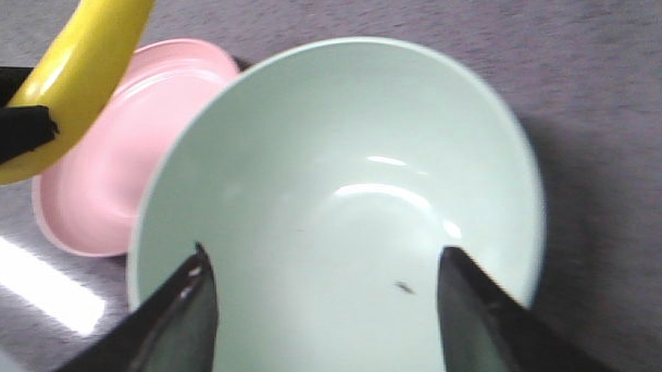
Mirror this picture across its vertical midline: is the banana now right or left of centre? Right.
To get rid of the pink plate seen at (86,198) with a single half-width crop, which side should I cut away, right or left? Left.
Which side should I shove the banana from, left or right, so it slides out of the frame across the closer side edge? Right.
